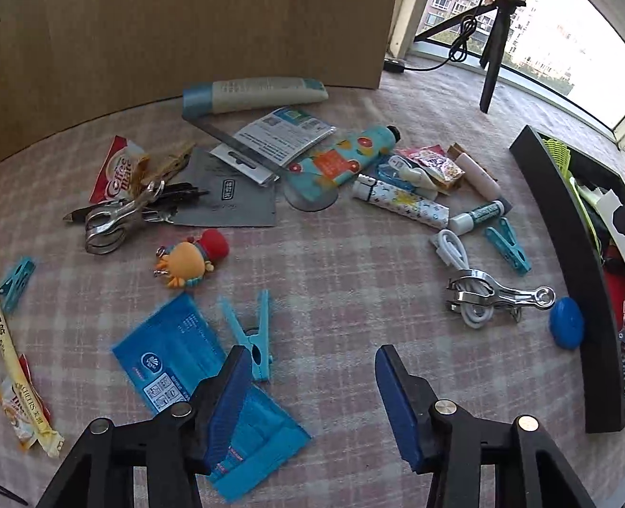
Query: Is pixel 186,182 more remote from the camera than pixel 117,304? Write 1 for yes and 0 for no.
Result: 1
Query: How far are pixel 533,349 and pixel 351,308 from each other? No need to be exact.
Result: 166 millimetres
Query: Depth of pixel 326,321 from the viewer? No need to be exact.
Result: 180 millimetres
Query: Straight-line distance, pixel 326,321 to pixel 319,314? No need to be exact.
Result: 7 millimetres
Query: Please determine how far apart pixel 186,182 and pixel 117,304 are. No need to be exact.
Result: 104 millimetres
